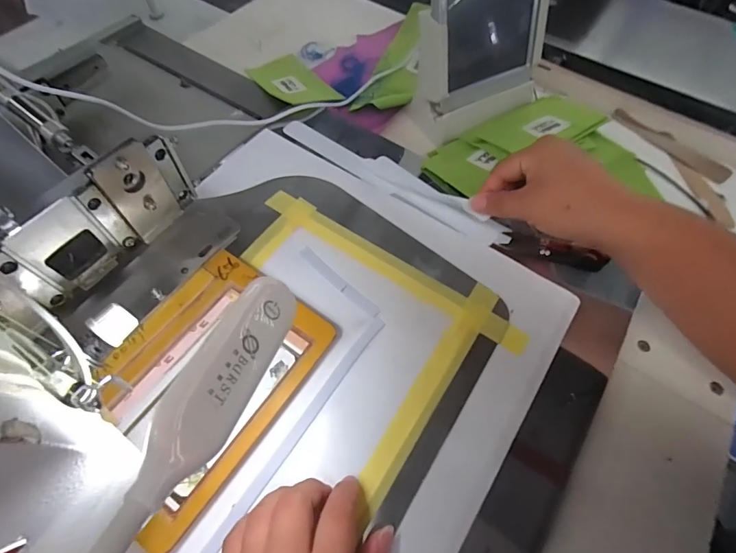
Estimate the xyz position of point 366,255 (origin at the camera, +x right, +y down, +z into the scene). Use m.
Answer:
(-0.001, -0.021, 0.399)

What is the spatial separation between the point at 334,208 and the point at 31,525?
34.7 centimetres

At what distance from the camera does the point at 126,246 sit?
34.9 centimetres

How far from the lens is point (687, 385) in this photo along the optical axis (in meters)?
0.367

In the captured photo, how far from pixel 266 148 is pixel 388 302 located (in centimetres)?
24.0

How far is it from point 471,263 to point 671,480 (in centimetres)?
24.5

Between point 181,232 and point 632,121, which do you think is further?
point 632,121

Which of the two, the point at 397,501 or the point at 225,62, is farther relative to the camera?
the point at 225,62

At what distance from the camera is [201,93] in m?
0.521

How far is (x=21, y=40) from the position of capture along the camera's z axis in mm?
685

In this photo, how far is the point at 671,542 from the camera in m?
0.304

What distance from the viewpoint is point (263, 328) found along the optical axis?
0.181 m

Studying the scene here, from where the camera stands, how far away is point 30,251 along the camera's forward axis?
11.46 inches

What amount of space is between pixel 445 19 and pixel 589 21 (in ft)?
4.978

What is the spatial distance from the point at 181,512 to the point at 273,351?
7.03 inches

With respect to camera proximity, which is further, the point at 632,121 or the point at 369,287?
the point at 632,121

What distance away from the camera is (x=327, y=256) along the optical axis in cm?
39.6

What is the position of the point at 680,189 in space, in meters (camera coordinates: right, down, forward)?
(0.390, -0.109, 0.495)

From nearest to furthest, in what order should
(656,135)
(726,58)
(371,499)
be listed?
(371,499) < (656,135) < (726,58)

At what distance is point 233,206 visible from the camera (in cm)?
41.1

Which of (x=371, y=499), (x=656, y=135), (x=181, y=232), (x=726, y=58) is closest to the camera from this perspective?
(x=371, y=499)

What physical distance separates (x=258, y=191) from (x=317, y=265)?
0.114 metres

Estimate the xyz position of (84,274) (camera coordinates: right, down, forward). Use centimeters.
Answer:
(-24.4, -0.2, 34.1)
